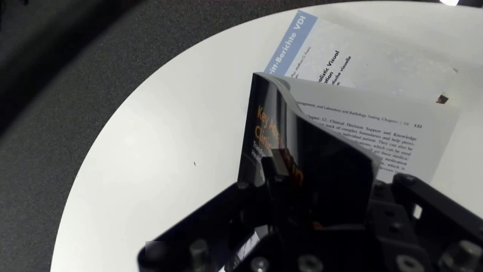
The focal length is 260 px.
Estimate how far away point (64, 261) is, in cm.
65.0
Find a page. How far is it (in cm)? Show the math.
Position in the image: (326, 54)
Edges: (281, 41), (440, 94)
Size in pixels = √((440 - 281)² + (94 - 41)²) = 168 px
Physical size ≈ 21.0 cm
Depth = focal length × physical size / size in pixels = 260 × 21.0 / 168 = 32.5 cm
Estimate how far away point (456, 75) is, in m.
0.31
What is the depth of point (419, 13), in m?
0.33
